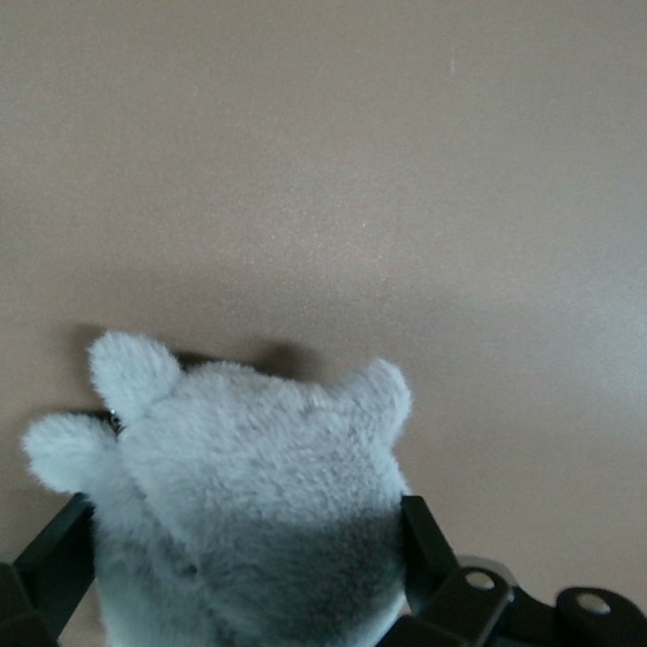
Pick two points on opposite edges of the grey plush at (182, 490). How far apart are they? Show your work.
Actual size ≈ 10.0 cm
Edge pixels: (46, 486), (400, 498)
Size in pixels = sqrt((400 - 46)^2 + (498 - 486)^2) = 354 px
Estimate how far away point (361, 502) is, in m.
0.133
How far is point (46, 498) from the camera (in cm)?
15.8
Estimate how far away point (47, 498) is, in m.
0.158
